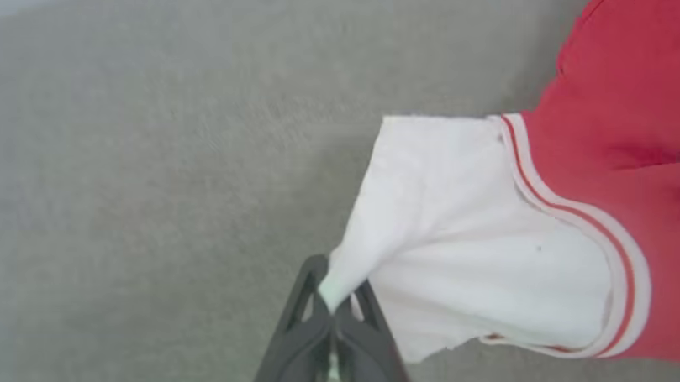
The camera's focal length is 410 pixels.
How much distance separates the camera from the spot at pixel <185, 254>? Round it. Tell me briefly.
Approximately 21 cm.
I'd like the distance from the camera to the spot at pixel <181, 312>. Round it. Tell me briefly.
Roughly 20 cm from the viewpoint.
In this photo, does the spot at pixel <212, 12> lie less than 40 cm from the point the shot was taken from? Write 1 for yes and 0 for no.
1
